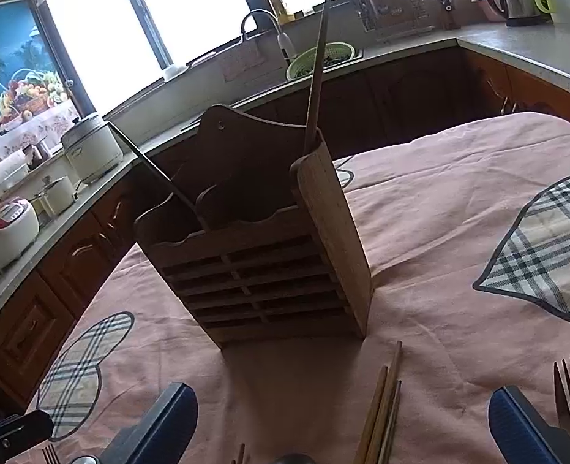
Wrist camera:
### Could you figure out which of the surface at x=539, y=276 and the surface at x=434, y=426 is farther away?
The surface at x=539, y=276.

### i need the depth for the surface at x=363, y=326
Answer in m.
Around 0.255 m.

### In this picture, how far from the camera is the surface at x=191, y=349 (m)?
Around 0.333 m.

### I want the one farther from the camera, the surface at x=101, y=430 or the surface at x=192, y=86.
The surface at x=192, y=86.

### Checking: how far is the surface at x=434, y=426 from the surface at x=363, y=326 (m)?
Around 0.092 m.

### Estimate depth: the surface at x=279, y=449. Answer in m.
Around 0.211 m.

